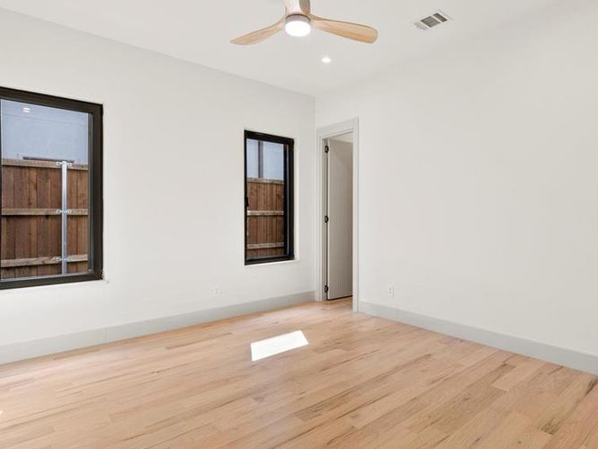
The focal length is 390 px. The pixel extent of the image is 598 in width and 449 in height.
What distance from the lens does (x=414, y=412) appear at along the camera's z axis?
228 centimetres

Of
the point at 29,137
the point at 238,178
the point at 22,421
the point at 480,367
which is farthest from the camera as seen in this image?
the point at 238,178

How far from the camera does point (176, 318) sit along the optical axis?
408 centimetres

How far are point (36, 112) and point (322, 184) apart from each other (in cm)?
316

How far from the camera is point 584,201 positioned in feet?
9.05

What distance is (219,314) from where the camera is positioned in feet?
14.4

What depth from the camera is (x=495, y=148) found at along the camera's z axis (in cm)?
329

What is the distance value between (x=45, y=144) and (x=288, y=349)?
2915mm

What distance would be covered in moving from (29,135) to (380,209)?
3509mm

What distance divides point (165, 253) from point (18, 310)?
4.08 feet

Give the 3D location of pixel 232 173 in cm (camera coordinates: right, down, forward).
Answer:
(-76, -60, 448)

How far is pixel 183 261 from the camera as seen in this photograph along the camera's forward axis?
4.15 metres

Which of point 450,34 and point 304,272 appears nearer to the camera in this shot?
point 450,34

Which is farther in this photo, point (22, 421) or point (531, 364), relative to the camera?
point (531, 364)

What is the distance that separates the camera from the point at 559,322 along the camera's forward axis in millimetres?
2931

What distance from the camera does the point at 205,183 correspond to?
4.28 meters

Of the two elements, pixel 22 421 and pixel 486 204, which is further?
pixel 486 204

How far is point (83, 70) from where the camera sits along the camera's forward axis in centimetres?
350

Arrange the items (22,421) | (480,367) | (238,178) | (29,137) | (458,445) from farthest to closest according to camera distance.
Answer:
(238,178) → (29,137) → (480,367) → (22,421) → (458,445)

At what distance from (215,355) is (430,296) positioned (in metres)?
2.14

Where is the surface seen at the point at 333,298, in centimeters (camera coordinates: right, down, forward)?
(48, 101, 533)

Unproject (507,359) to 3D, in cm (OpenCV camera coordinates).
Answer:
(169, 109, 307)

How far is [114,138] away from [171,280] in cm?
149
